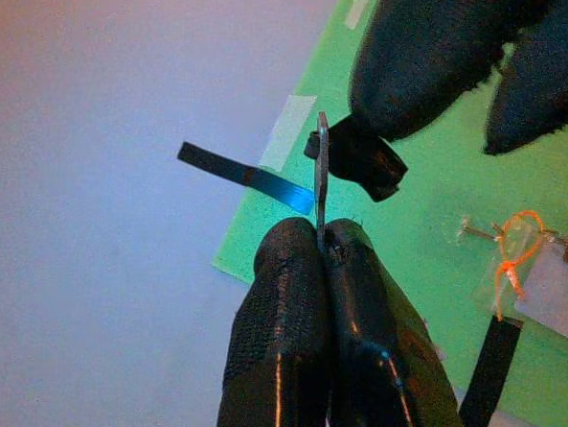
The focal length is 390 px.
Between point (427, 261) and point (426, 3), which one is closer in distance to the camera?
point (426, 3)

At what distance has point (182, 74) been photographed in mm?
361

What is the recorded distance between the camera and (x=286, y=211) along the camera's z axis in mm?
315

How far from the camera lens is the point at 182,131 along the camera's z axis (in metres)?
0.350

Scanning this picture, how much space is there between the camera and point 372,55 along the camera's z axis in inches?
3.19

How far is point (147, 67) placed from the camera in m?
0.372

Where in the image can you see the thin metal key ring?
(322, 177)

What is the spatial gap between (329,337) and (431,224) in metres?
0.243

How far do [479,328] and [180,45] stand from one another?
346 mm

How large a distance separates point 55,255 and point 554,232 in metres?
0.403

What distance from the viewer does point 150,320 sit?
32.4 centimetres

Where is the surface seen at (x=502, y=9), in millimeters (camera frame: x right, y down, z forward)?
(39, -36, 69)

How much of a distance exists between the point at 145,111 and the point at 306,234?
32.5cm

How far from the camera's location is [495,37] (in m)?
0.070

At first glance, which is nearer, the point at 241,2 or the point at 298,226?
the point at 298,226

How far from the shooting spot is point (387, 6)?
77 millimetres

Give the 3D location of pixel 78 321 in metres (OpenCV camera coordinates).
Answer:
(-0.179, 0.094, 0.341)

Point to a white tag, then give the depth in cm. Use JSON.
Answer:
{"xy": [555, 292], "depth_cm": 24.6}

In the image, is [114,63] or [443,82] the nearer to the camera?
[443,82]
